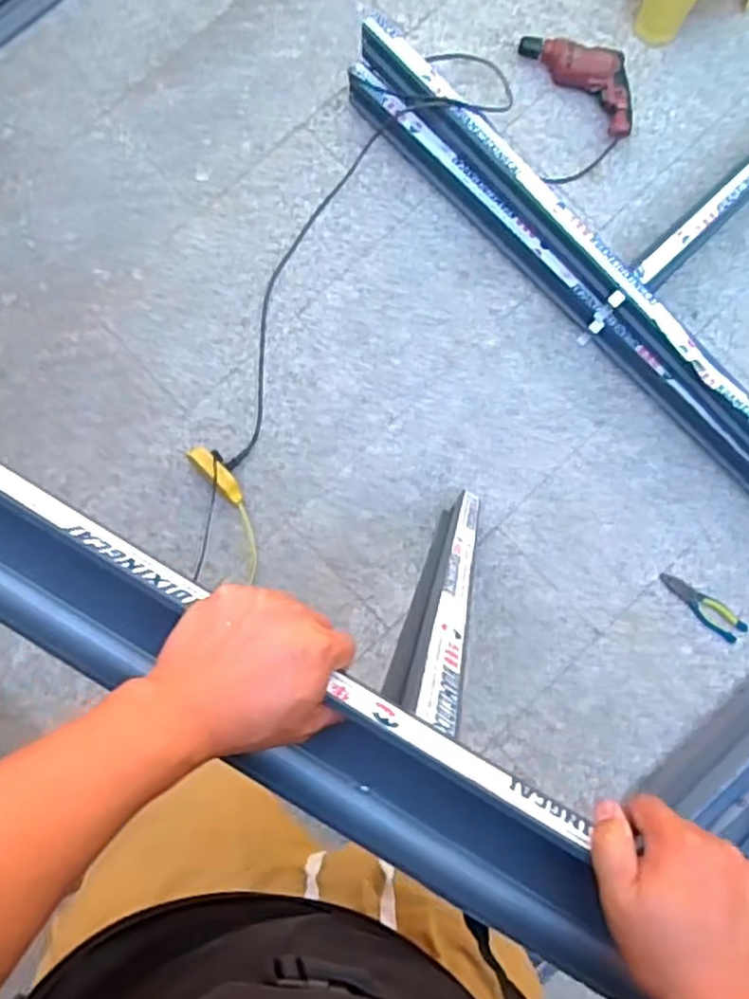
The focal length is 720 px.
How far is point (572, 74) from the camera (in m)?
1.502
